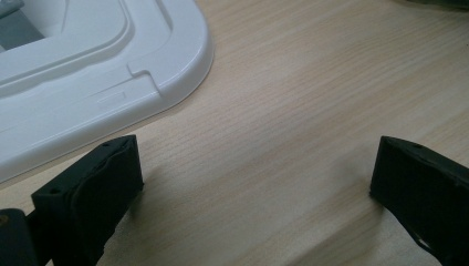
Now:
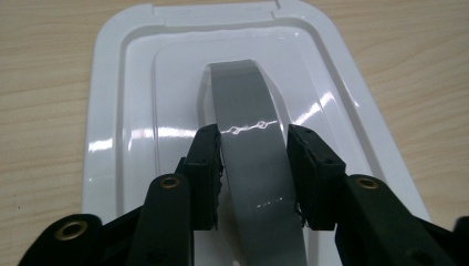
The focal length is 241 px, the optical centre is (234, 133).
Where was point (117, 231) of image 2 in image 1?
on the gripper
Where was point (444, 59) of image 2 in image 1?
out of view
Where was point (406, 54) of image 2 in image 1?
out of view
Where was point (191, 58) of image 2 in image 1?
out of view
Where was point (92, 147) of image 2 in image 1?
out of view
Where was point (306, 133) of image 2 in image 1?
on the gripper
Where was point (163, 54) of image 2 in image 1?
out of view
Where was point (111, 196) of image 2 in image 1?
out of view
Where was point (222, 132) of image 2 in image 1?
out of view
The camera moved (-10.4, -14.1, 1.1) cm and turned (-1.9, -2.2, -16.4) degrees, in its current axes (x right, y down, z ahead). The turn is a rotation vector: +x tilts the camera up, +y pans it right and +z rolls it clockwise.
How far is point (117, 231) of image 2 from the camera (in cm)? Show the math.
Match in image 1: it moves with the camera, so can't triangulate
Depth ≈ 6.3 cm
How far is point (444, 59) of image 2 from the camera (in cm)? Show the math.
Match in image 1: out of view, so can't triangulate
Depth ≈ 19.0 cm
